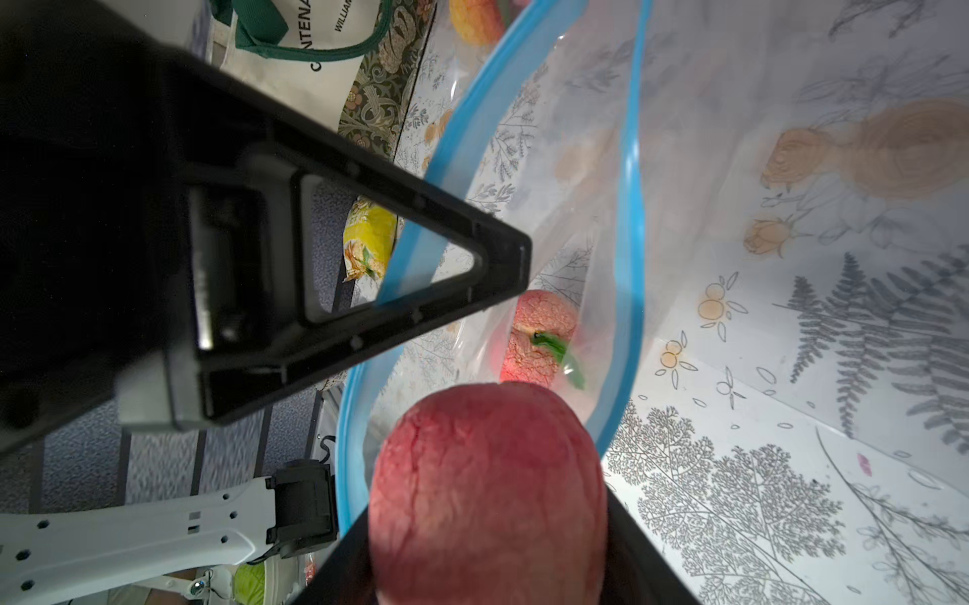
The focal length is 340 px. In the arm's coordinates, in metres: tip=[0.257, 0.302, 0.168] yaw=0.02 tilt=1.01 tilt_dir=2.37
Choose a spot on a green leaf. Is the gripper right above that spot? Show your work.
Green leaf: at (541, 341)
Going straight down, the gripper lands at: (691, 435)
Gap right in the image ≈ -0.081 m
Gap up in the image ≈ 0.055 m
Image right, in the arm's axes = (cos(yaw), sin(yaw)) = (cos(0.02), sin(0.02)) = (1.000, 0.020)
Image up, in the arm's axes = (-sin(yaw), cos(yaw)) = (-0.020, 1.000)
Move = gap right * image right + gap up * image up = -0.081 * (1.000, 0.020) + 0.055 * (-0.020, 1.000) = (-0.082, 0.053) m
Target = tip + move = (0.257, 0.302) + (-0.082, 0.053) = (0.175, 0.355) m
Distance to move = sqrt((-0.082)^2 + 0.053^2) = 0.098 m
Lined up (within 0.02 m)? 0.098 >= 0.02, so no
